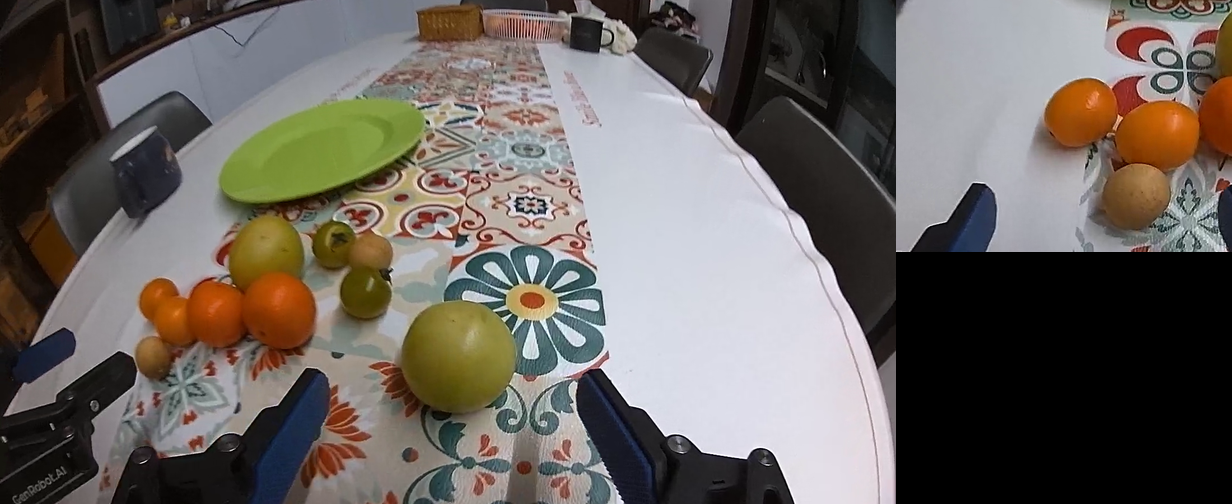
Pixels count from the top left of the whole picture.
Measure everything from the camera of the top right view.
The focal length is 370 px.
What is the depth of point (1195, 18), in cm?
24.5
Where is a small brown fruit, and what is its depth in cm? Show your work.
Position in the image: (1137, 195)
Endpoints: (1105, 182), (1163, 212)
Apparent size = sqrt((1163 - 1105)**2 + (212 - 182)**2) = 65 px
Real size ~ 2.6 cm
Depth = focal length * real size / apparent size = 370 * 2.6 / 65 = 14.8 cm
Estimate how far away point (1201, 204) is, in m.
0.16
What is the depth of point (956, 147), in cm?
18.4
